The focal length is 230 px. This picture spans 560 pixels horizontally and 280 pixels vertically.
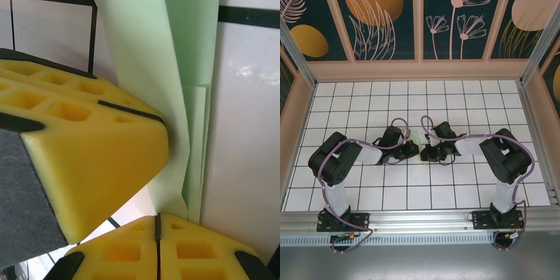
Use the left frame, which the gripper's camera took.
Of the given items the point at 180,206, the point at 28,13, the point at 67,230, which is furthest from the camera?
the point at 28,13

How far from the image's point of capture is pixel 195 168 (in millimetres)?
77

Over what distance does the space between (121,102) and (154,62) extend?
1.7cm

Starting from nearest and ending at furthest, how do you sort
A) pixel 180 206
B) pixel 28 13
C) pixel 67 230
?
pixel 67 230
pixel 180 206
pixel 28 13

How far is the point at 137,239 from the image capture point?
0.070 meters

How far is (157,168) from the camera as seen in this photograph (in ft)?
0.239

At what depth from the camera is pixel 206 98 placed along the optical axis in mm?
69

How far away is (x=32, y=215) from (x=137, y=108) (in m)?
0.042

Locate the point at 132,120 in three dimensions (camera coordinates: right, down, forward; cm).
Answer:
(-0.2, -0.6, 6.8)

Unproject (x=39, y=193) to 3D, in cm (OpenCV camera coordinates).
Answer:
(-2.4, 1.3, 5.6)

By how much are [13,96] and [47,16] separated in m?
0.091

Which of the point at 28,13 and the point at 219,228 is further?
the point at 28,13

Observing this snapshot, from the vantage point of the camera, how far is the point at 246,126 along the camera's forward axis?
2.49 inches

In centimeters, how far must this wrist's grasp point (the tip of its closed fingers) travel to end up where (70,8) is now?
11.0

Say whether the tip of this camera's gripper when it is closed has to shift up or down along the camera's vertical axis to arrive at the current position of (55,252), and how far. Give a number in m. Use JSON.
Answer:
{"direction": "down", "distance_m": 0.059}

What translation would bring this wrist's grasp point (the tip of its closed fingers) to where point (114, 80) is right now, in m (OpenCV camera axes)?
(-0.019, -0.061, 0.009)

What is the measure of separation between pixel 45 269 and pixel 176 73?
238 millimetres

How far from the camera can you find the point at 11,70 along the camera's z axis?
8.2 centimetres

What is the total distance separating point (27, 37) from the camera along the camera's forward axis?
155 millimetres

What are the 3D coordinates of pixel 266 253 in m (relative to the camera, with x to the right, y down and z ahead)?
(0.038, 0.034, 0.065)

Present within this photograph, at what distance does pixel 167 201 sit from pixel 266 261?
0.037 m

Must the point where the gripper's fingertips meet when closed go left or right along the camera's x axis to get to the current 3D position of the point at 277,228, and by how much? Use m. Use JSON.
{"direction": "right", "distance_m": 0.031}

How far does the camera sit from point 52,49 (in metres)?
0.134

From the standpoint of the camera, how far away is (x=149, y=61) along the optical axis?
75 mm

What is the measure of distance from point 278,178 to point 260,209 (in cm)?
1.1

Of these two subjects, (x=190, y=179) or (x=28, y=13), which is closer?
(x=190, y=179)
